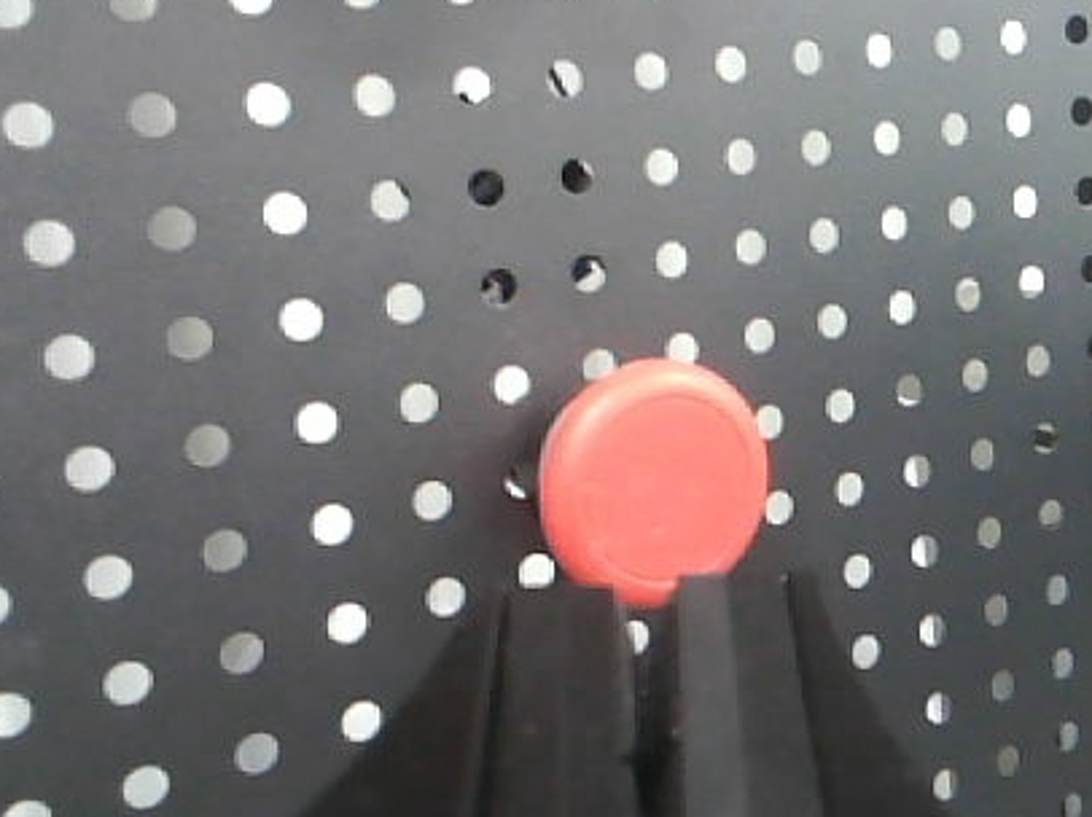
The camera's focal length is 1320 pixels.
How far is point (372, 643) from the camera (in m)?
0.212
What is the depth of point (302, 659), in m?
0.206
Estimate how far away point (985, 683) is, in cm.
27.2
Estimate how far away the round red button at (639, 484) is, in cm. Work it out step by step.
Physical size ≈ 3.8 cm
Edges: (545, 530), (758, 428)
Size in pixels = sqrt((758 - 545)^2 + (530 - 428)^2) = 236 px
Depth = focal length * physical size / size in pixels = 1320 * 3.8 / 236 = 21.3 cm
